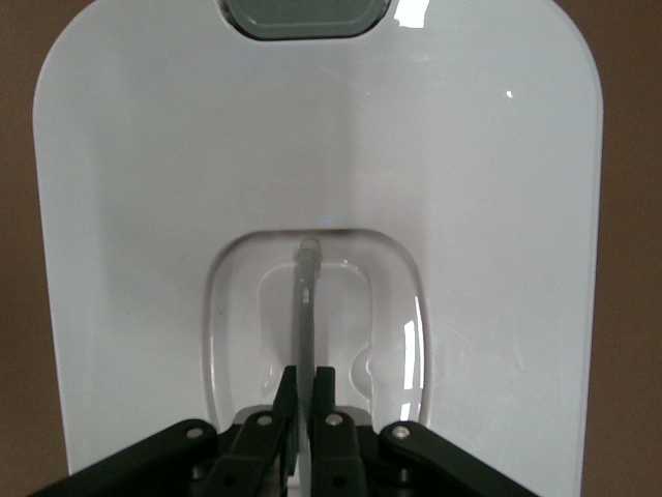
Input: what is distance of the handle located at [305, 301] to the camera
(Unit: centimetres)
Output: 16.3
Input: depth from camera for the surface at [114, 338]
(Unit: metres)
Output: 0.174
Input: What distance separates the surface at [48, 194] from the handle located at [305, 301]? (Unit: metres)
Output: 0.116
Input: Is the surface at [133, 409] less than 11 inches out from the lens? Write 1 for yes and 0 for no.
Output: 1
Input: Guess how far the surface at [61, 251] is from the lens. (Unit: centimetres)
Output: 16.9
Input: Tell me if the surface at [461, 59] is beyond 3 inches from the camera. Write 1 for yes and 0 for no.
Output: 1
